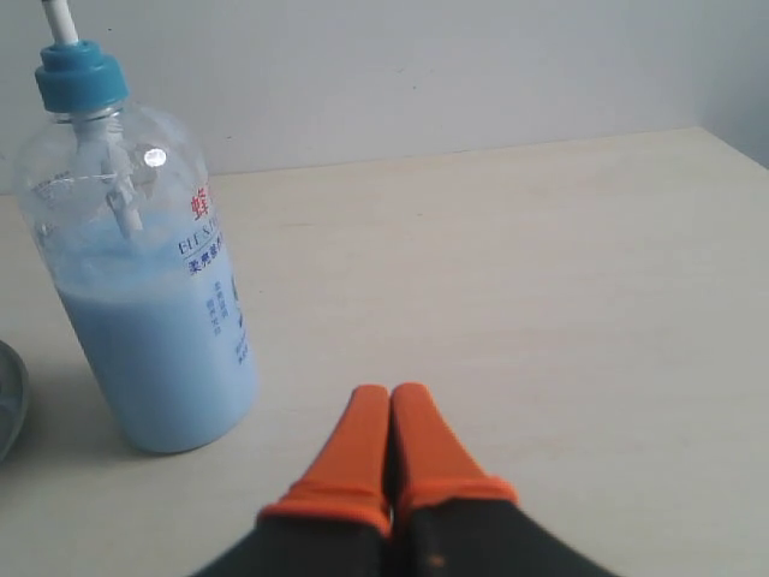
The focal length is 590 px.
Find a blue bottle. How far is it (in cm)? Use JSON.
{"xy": [161, 335], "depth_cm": 30.0}
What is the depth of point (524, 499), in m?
0.306
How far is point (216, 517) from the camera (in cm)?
30.9
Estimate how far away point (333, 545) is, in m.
0.067
